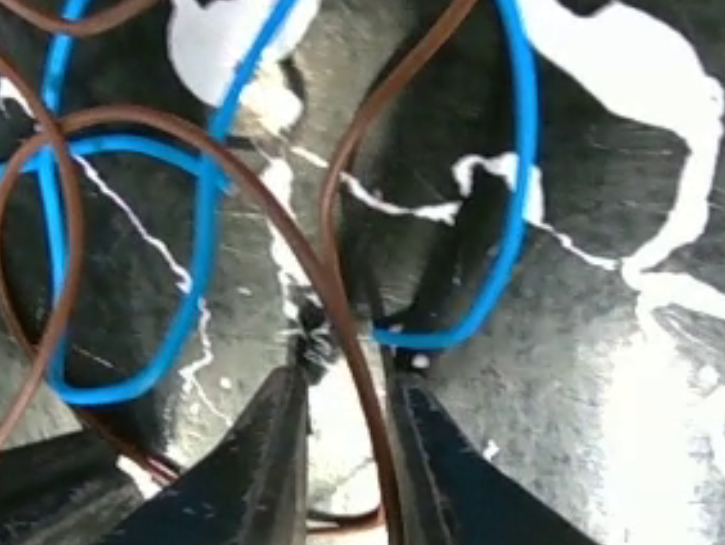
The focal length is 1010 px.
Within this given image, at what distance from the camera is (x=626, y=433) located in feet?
0.483

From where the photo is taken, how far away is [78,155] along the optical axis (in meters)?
0.135

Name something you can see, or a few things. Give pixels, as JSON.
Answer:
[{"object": "brown strand", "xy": [332, 209]}]

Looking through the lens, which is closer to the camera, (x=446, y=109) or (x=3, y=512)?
(x=446, y=109)

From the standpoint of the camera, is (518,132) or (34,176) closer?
(518,132)

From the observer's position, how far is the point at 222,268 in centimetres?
14.3

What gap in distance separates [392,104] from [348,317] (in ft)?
0.111

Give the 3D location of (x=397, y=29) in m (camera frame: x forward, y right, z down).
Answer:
(0.116, 0.004, -0.028)

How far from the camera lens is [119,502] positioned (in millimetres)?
168

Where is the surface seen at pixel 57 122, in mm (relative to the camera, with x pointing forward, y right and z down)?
(131, -40, -20)

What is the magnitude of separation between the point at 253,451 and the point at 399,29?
0.165 ft

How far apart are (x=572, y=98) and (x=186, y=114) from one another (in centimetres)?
4.8

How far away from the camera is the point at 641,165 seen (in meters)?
0.120

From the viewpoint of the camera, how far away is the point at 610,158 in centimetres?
12.1

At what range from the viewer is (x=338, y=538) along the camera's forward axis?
0.574 ft

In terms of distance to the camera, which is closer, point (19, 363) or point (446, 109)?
point (446, 109)

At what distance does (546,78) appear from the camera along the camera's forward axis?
0.380 feet

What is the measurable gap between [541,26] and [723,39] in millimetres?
20
